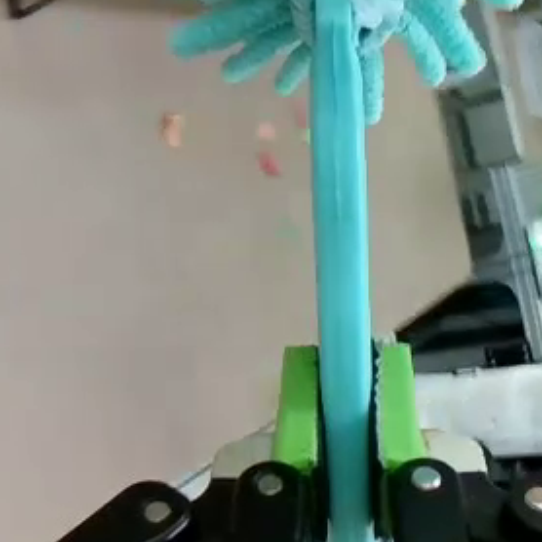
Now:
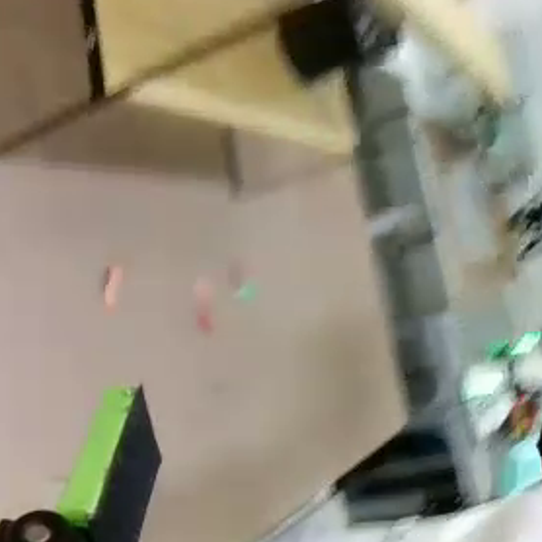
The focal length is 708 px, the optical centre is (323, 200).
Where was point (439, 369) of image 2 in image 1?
[505, 221]
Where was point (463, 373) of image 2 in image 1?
[528, 226]
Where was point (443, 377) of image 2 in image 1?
[509, 229]
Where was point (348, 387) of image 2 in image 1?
[413, 235]
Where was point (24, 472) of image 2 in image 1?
[84, 322]
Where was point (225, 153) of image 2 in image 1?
out of view
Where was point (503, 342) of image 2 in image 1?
out of view
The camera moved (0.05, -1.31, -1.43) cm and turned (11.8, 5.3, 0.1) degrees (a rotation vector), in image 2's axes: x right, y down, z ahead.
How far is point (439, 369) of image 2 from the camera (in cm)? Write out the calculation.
In image 1: (505, 221)
Lens distortion: small
Without the rotation = (505, 221) rotated by (-11.8, -5.3, -0.1) degrees = (441, 368)
Shift in x = 441 − 439 = 2 px, too small to triangulate
Depth ≈ 205.0 cm
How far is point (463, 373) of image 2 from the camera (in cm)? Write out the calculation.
In image 1: (528, 226)
Lens distortion: too large to triangulate
Depth ≈ 205.8 cm
